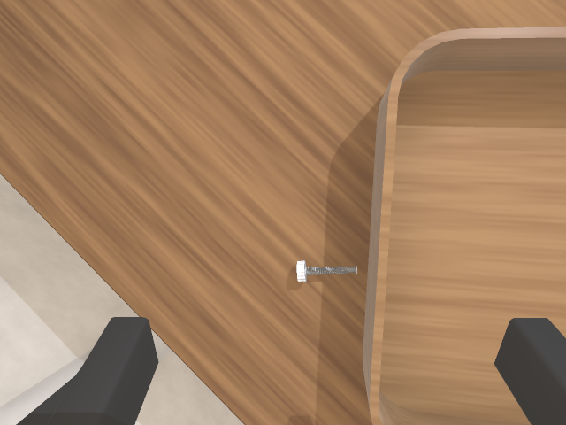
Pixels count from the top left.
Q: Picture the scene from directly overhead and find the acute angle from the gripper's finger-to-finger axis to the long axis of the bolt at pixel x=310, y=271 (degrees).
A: Approximately 4 degrees
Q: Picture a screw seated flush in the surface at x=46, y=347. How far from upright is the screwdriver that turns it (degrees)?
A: Approximately 90 degrees
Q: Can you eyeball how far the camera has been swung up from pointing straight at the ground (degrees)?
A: Approximately 9 degrees
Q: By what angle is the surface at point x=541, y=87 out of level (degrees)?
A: Approximately 0 degrees
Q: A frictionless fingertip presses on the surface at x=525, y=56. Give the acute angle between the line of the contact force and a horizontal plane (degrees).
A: Approximately 0 degrees
